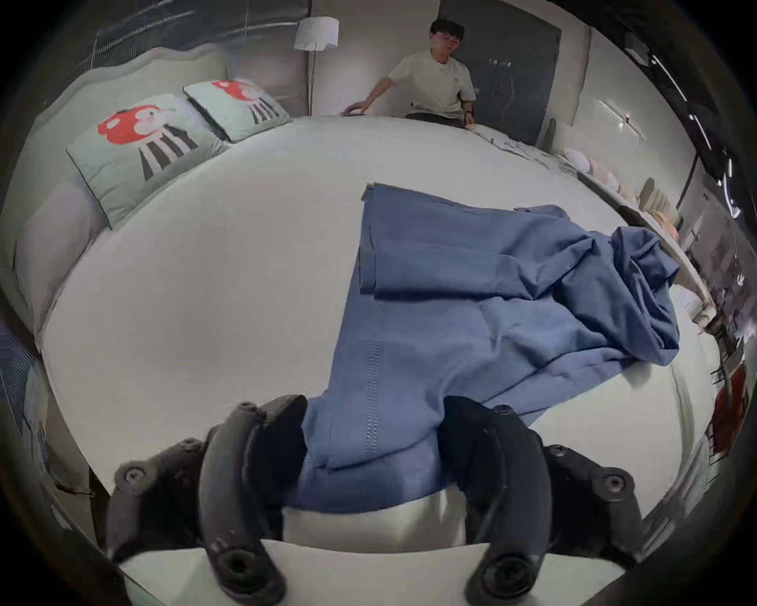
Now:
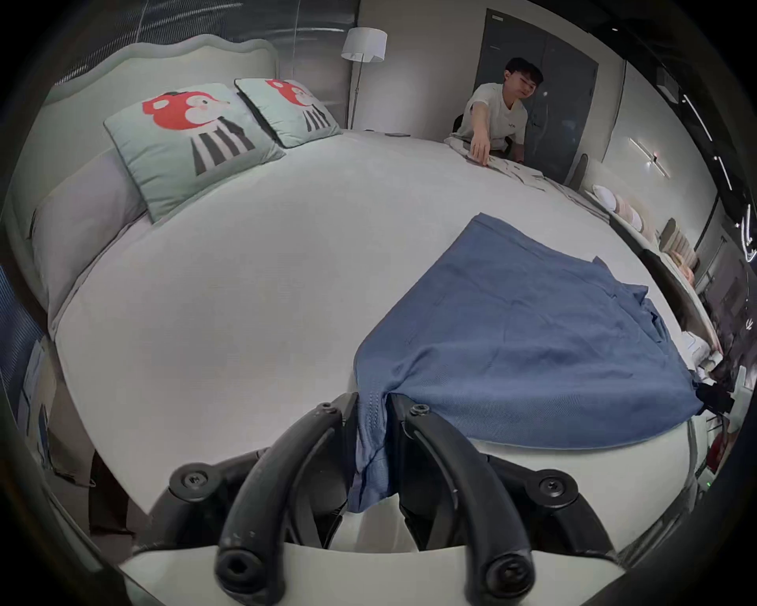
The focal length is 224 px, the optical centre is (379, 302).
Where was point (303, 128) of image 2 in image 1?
[250, 121]
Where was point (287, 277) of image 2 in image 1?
[195, 249]
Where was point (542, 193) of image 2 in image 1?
[501, 149]
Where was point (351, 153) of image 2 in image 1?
[294, 135]
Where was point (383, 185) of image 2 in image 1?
[312, 155]
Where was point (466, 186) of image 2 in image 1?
[407, 145]
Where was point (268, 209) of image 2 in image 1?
[199, 197]
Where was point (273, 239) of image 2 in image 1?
[194, 221]
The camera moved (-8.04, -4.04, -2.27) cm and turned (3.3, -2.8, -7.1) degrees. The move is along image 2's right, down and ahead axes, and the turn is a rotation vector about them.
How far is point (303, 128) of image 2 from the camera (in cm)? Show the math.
Same point in image 1: (250, 121)
Lens distortion: too large to triangulate
Depth by eye: about 64.2 cm
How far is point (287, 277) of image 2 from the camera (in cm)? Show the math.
Same point in image 1: (195, 249)
Lens distortion: too large to triangulate
Depth by eye: about 21.0 cm
